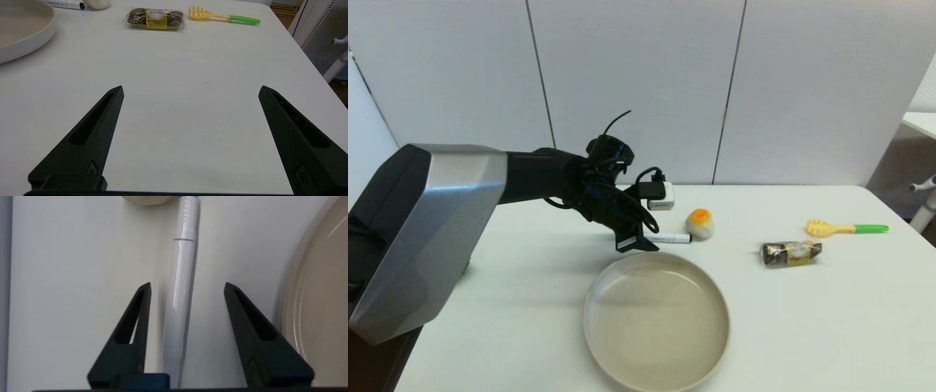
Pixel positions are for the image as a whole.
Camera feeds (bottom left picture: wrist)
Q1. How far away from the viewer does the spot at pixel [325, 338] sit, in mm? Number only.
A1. 114

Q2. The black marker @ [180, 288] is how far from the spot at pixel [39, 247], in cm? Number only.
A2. 18.4

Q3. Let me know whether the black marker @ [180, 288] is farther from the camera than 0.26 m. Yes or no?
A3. no

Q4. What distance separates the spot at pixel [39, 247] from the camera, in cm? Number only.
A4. 20.4

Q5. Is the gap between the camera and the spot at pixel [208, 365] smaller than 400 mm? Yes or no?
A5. yes

